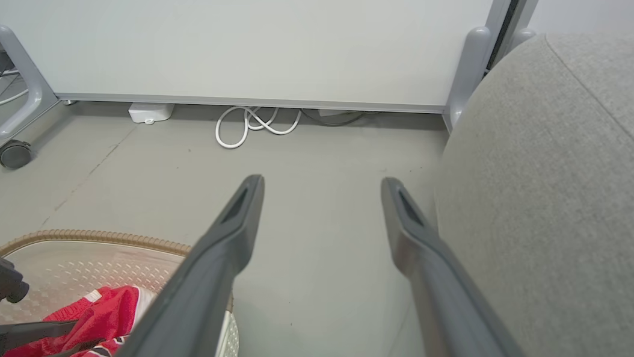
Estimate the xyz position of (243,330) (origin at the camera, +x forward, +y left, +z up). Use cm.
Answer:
(40.6, 10.1, -20.8)

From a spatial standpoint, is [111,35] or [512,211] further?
[111,35]

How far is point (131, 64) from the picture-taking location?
625 mm

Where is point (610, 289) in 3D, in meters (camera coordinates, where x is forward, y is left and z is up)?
(0.122, -0.132, -0.050)

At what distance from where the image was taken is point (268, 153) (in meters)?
0.647

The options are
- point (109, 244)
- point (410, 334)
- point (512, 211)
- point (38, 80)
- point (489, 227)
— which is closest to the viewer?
point (512, 211)

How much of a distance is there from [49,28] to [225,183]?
490 millimetres

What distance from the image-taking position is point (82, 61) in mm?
632

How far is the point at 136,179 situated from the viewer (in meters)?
0.606

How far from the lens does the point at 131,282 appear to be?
379 mm

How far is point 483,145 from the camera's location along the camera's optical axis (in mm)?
260

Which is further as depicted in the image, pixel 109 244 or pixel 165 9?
pixel 165 9

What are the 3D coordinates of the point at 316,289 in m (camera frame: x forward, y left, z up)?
(0.440, 0.000, -0.165)

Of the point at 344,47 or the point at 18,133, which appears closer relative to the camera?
the point at 344,47

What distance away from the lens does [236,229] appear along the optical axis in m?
0.080

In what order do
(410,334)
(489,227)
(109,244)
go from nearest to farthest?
(489,227) → (109,244) → (410,334)

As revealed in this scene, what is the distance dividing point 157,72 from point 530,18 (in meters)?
0.732

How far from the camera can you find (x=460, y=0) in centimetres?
46.2

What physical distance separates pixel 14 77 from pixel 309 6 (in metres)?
1.096

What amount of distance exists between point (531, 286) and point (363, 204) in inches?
14.84

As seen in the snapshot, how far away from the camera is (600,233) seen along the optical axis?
0.135m

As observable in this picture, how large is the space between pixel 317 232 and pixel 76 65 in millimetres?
654

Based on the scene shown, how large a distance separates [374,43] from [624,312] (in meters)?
0.521
